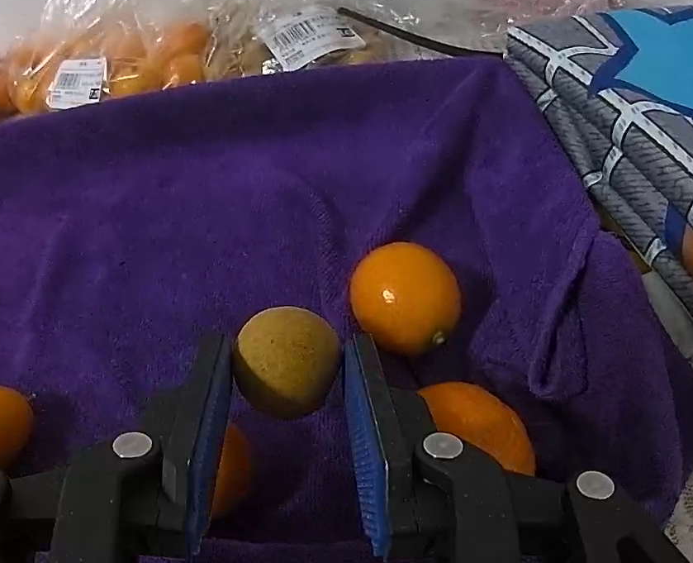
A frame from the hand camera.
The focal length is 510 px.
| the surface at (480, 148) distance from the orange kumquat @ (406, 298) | 91 mm |
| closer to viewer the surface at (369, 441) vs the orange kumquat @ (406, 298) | the surface at (369, 441) |
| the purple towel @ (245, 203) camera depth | 214 mm |
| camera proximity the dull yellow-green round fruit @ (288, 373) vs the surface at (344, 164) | the dull yellow-green round fruit @ (288, 373) |
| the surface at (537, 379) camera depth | 135 mm |
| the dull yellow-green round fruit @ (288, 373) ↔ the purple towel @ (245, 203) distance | 118 mm |
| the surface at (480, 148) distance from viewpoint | 202 mm |
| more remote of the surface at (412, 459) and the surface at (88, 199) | the surface at (88, 199) |
